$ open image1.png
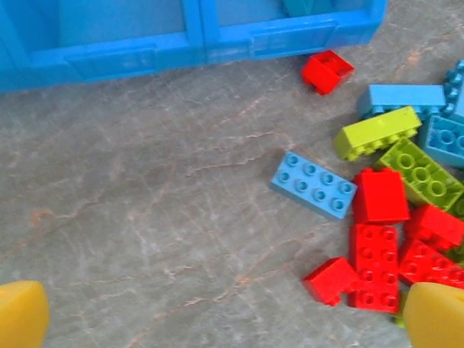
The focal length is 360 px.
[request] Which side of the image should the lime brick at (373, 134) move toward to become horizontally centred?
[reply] left
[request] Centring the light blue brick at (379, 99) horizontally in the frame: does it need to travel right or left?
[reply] left
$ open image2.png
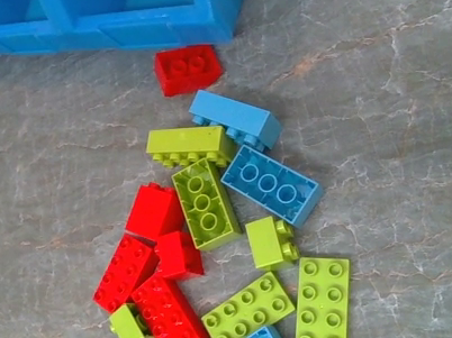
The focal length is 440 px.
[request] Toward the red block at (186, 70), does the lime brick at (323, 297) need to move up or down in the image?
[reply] up
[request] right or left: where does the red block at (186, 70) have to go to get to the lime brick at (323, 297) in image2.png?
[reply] right
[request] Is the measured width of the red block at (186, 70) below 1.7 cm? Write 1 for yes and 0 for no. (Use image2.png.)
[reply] 0
